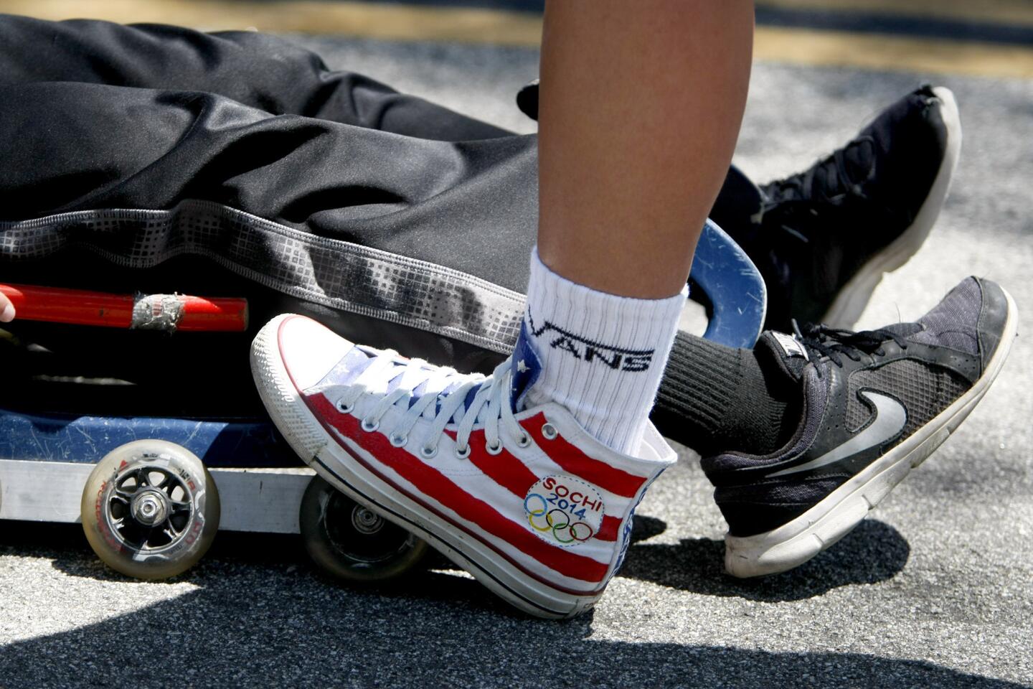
estimated depth of the red and white striped shoe at <462, 460>: 104.5 centimetres
the white shoelace at <430, 400> depth estimate: 106.7 centimetres
estimated depth of the black ankle sock at <724, 399>: 110.4 centimetres
estimated depth of the white vans sock at <598, 353>: 98.8 centimetres
3D distance between the white vans sock at <598, 353> and the black nike sneaker at <857, 423>: 22.4 centimetres
distance between the spot at <712, 52> and the black ankle sock at <724, 399>: 27.5 centimetres
measured distance the white rubber toe cap at <309, 349> to the red and white striped shoe at <462, 460>: 13.0 centimetres
